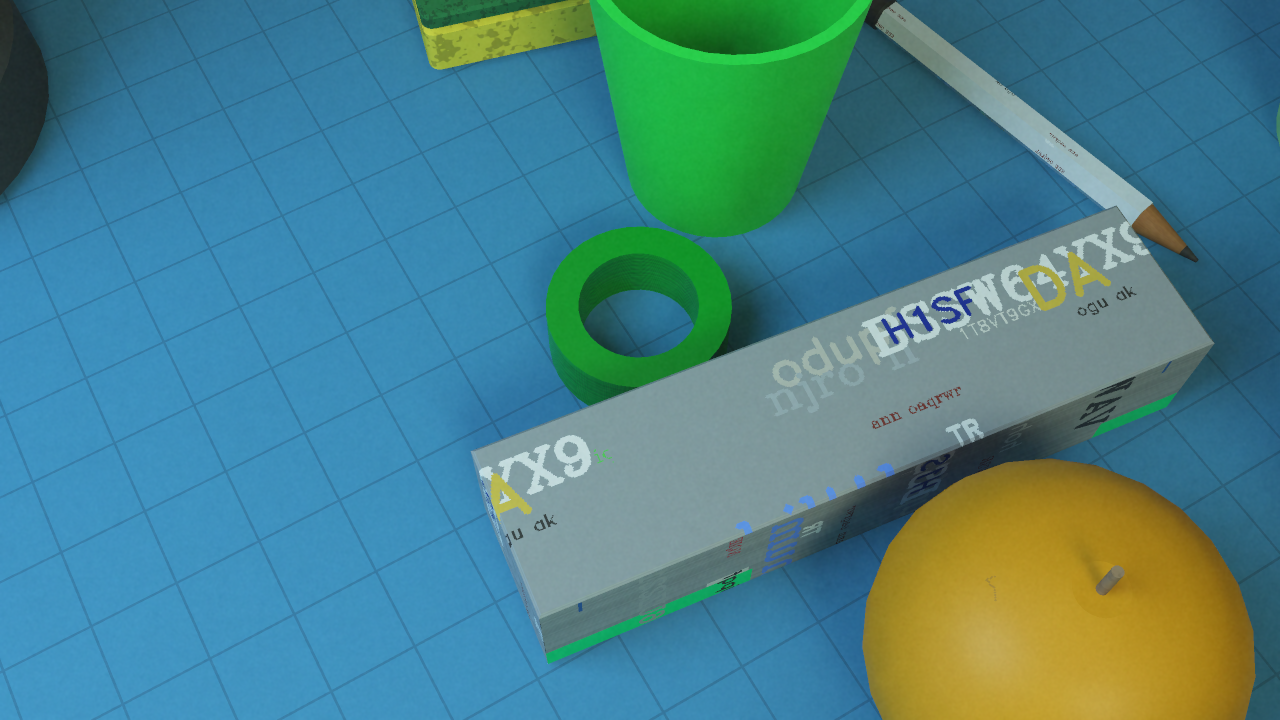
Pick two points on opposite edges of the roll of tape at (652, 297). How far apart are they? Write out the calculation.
True size ≈ 5.0 cm
Endpoints: (549, 337), (721, 271)
Size in pixels = sqrt((721 - 549)^2 + (337 - 271)^2) = 184 px
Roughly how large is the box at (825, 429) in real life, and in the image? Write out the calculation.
True size ≈ 18.0 cm
Endpoints: (506, 558), (1175, 288)
Size in pixels = sqrt((1175 - 506)^2 + (558 - 288)^2) = 721 px
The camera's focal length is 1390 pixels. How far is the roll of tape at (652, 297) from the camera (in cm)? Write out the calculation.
Depth = focal length * true size / size in pixels = 1390 * 5.0 / 184 = 37.8 cm
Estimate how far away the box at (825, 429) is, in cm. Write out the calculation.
Depth = focal length * true size / size in pixels = 1390 * 18.0 / 721 = 34.7 cm
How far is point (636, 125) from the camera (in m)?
0.363
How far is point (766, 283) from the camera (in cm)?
39.5
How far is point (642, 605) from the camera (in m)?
0.334
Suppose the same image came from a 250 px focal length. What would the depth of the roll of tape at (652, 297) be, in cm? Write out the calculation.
Depth = focal length * true size / size in pixels = 250 * 5.0 / 184 = 6.8 cm
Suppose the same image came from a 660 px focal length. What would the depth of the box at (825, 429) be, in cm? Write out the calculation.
Depth = focal length * true size / size in pixels = 660 * 18.0 / 721 = 16.5 cm
